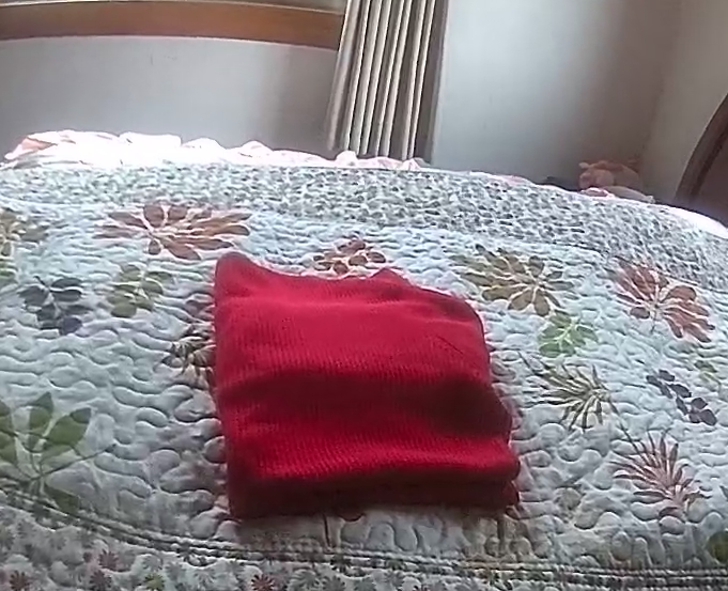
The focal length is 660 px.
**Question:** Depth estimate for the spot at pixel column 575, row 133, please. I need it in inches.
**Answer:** Looks like 98.2 inches.

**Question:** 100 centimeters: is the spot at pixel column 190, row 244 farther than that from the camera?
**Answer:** no

